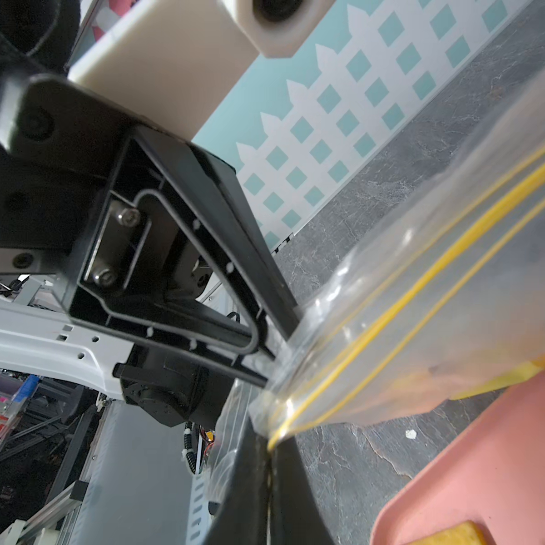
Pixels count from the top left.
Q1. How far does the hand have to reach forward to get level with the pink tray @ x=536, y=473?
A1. Approx. 0.037 meters

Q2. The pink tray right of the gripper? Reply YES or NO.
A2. YES

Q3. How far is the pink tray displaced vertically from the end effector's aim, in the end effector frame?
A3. Down: 0.077 meters

